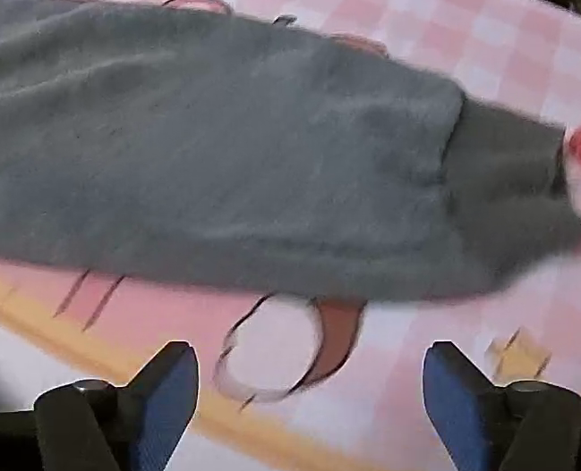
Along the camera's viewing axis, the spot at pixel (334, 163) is eleven inches out.
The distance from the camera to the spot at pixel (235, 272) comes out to ten inches.
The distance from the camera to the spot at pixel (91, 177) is eleven inches.
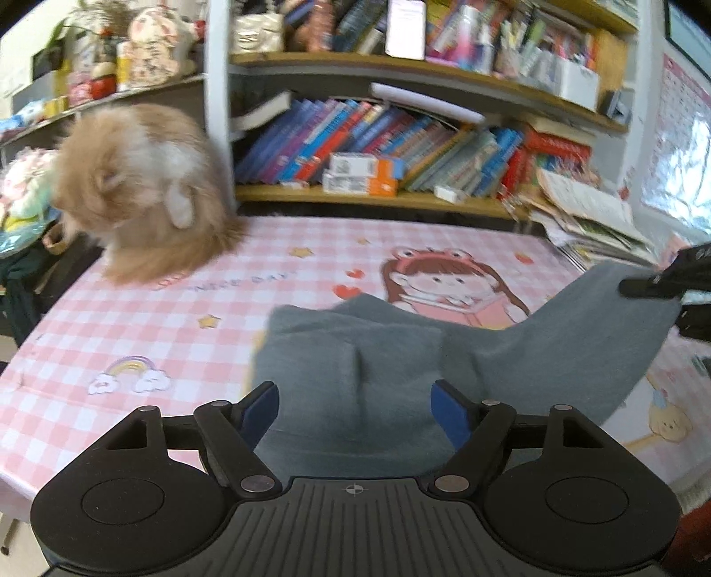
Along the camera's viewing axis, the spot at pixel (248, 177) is twenty-six inches out.
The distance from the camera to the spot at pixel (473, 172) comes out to twenty-seven inches.
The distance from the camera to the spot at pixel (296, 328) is eleven inches.
